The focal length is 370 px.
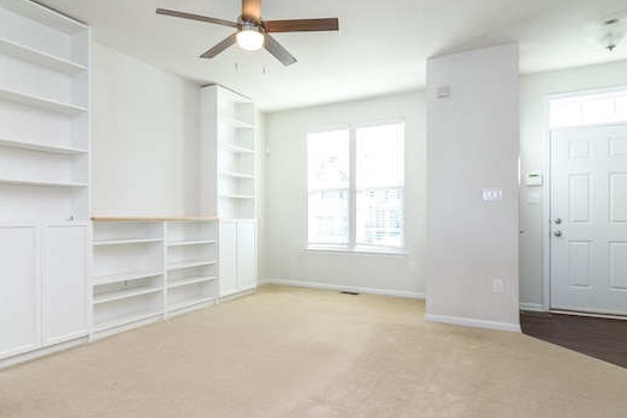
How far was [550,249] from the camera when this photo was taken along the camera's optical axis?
4.46m

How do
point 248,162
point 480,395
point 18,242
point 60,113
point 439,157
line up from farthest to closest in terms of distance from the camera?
point 248,162
point 439,157
point 60,113
point 18,242
point 480,395

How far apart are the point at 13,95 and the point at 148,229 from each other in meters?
1.75

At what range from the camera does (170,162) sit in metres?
4.60

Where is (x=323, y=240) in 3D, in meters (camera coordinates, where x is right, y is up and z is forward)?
(0.16, -0.51, 5.90)

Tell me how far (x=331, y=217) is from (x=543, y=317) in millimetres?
3092

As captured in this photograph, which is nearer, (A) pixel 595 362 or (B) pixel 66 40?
(A) pixel 595 362

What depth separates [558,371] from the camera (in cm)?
265

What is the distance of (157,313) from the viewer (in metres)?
3.92

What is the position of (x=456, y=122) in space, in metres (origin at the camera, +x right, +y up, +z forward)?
(1.52, 0.92, 3.97)

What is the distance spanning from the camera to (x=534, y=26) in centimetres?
342

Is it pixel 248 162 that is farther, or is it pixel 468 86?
pixel 248 162

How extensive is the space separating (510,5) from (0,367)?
4.87 metres

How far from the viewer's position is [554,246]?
445 cm

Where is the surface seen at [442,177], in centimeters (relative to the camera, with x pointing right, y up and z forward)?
(141, 33, 403)

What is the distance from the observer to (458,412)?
2.06 m

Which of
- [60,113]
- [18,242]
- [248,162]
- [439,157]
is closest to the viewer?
[18,242]

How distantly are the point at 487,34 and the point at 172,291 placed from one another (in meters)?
4.46

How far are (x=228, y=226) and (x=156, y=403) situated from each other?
9.76ft

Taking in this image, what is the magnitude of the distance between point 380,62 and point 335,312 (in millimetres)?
2940

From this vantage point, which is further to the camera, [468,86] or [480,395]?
[468,86]

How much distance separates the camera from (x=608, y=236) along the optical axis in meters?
4.23

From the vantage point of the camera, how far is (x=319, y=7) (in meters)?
3.09
